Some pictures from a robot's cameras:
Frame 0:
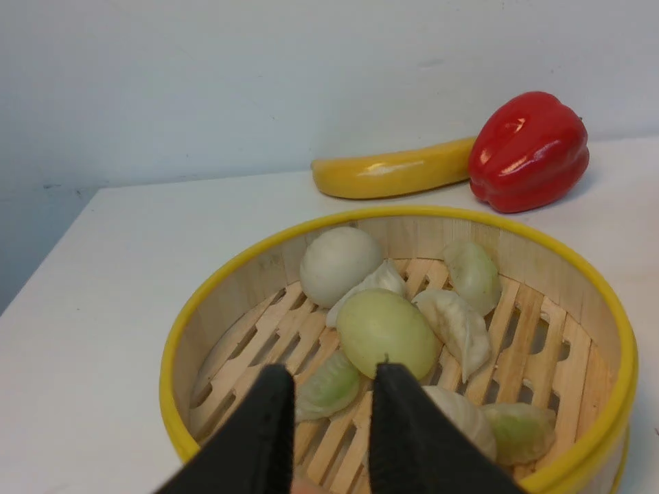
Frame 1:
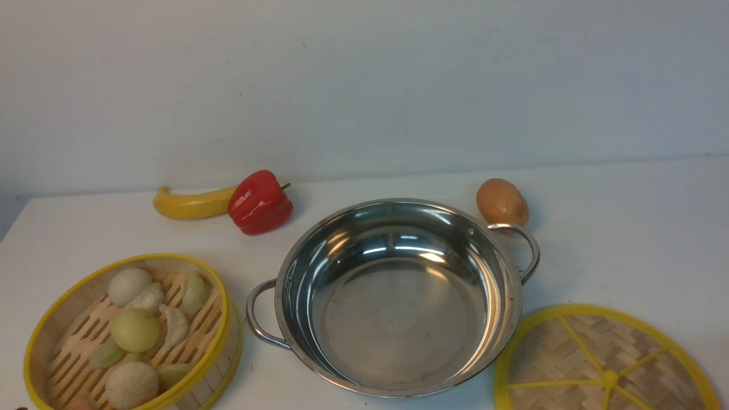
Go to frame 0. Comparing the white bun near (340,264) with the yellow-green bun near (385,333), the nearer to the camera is the yellow-green bun.
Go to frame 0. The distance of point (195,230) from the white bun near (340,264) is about 0.199 m.
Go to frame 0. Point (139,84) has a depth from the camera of 0.565 m.
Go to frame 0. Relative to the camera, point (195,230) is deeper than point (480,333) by 0.186 m.
